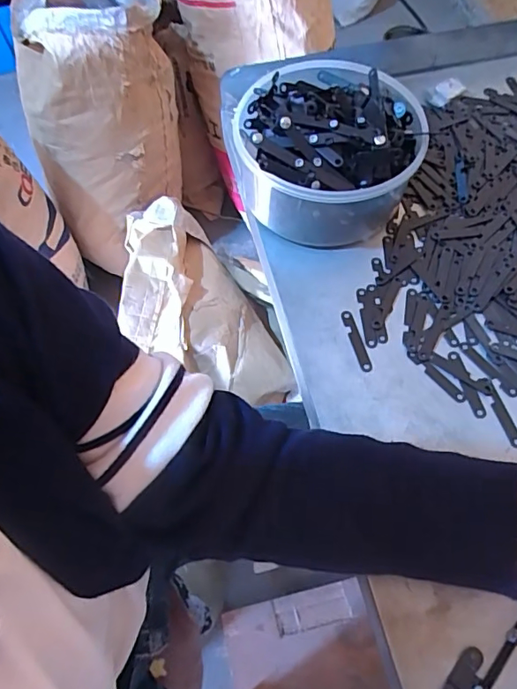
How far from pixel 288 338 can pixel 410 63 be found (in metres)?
0.344

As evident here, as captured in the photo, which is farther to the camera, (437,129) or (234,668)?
(234,668)

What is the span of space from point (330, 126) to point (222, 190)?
4.009 ft

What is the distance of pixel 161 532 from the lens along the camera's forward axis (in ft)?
0.904

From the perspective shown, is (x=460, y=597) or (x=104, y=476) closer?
(x=104, y=476)

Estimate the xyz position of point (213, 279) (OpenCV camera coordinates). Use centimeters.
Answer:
(-10.0, -14.5, 113.1)

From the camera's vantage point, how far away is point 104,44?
0.919 meters

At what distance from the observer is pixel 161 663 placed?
59.6 centimetres

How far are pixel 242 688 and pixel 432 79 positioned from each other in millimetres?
1057

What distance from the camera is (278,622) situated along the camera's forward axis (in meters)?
1.024

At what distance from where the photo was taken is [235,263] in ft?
3.766

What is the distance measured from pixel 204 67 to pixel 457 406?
1.126 m

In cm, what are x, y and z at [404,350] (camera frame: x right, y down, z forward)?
(11.0, 0.4, 37.9)

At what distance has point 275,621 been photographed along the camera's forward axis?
1027 millimetres

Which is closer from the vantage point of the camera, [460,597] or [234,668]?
[460,597]

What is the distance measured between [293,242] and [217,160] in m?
1.087

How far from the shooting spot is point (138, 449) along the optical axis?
249mm

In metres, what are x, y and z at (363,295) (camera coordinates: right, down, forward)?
(0.084, -0.039, 0.403)

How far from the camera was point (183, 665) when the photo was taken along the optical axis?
60.9cm

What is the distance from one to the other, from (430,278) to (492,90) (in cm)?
24.8

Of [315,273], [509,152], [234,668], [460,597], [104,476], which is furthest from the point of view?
[234,668]

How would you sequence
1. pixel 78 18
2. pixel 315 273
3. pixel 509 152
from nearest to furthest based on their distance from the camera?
1. pixel 315 273
2. pixel 509 152
3. pixel 78 18

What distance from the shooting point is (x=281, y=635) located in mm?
1015
